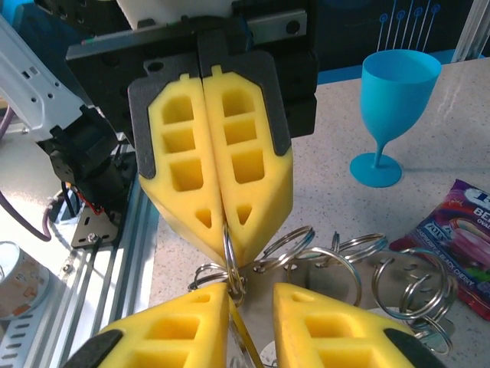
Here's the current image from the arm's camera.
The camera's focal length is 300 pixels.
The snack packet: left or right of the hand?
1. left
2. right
2
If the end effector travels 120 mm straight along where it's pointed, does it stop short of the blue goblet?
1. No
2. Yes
2
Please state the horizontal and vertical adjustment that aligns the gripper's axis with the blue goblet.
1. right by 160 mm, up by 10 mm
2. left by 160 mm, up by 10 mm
1
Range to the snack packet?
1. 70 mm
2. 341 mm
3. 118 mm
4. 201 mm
2
